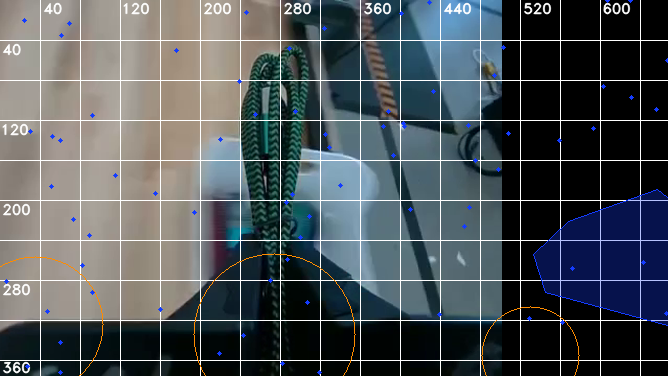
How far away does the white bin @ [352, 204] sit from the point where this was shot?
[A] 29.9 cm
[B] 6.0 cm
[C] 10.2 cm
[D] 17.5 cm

A

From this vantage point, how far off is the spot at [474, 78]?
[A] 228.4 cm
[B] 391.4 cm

A

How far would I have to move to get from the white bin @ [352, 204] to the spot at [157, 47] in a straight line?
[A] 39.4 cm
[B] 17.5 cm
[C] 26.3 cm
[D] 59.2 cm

C

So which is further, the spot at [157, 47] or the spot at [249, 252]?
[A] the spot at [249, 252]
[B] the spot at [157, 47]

B

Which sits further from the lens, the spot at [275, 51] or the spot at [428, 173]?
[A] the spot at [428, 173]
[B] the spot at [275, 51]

A

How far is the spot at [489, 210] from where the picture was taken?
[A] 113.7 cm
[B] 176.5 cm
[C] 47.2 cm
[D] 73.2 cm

B

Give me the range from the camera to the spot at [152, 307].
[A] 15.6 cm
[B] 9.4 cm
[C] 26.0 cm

C

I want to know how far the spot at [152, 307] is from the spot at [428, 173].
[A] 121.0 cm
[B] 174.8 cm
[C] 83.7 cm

B

